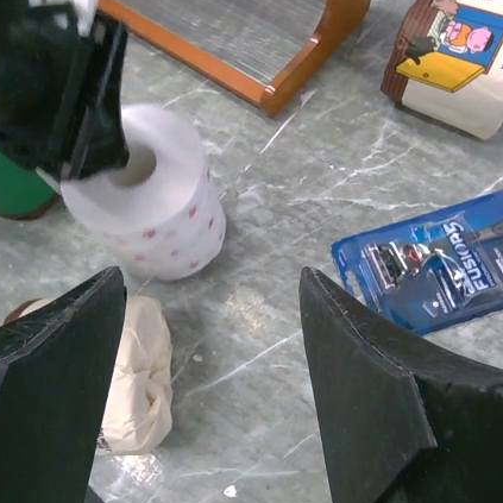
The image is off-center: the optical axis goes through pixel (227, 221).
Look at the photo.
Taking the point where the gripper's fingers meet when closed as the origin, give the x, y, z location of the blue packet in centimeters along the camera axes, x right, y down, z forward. 19.9, 1.8, 24.2
